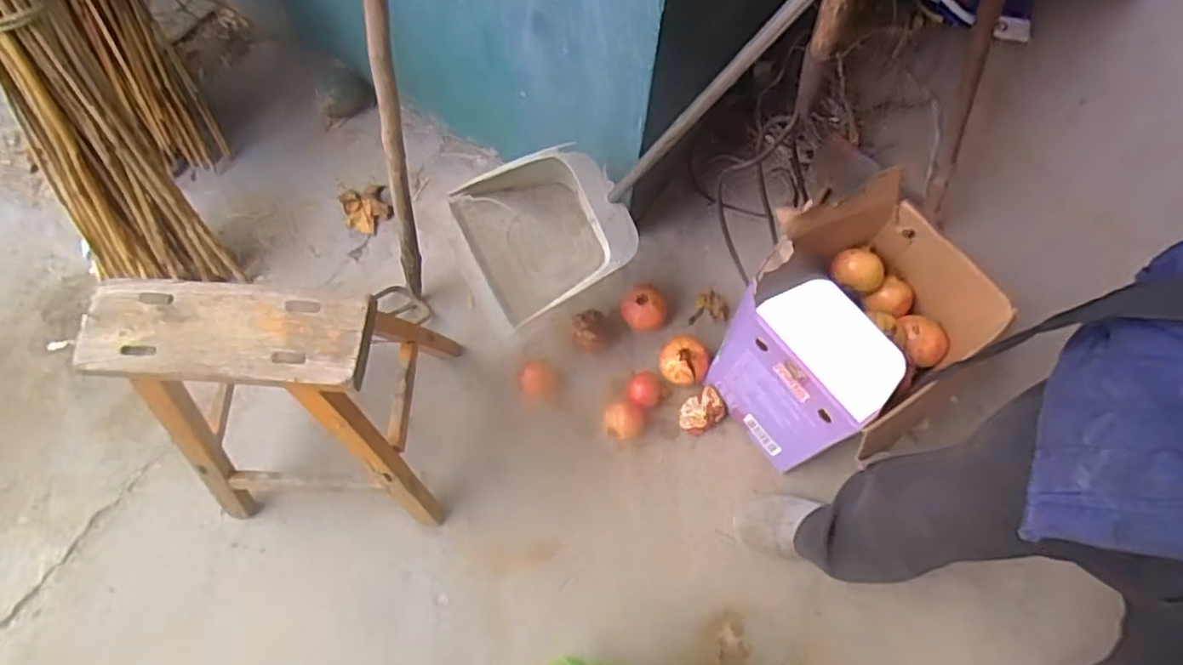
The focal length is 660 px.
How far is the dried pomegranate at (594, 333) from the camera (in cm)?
124.3
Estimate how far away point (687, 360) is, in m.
1.168
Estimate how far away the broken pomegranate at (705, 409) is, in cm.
119.9
